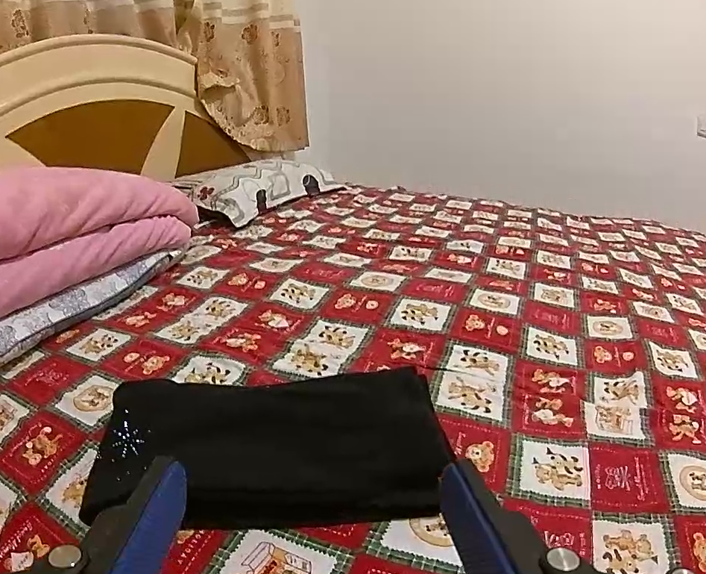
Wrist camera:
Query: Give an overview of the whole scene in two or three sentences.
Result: The view is over a bed covered with a checkered sheet in red and white, printed with cartoon bears. A folded black fabric item with a small sparkly design lies in front of the gripper's blue-and-black fingers, and folded pink bedding sits at the left near a patterned pillow. Behind are a cream and brown headboard, a tan floral curtain and a plain pale wall.
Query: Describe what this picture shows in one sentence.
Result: A folded black garment or cloth lies on a bed with a red and white teddy-bear-patterned sheet, between the two fingers of a gripper.
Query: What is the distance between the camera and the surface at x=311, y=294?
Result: around 72.6 cm
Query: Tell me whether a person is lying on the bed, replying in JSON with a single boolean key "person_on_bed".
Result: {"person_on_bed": false}
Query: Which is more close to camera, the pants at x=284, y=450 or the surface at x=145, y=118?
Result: the pants at x=284, y=450
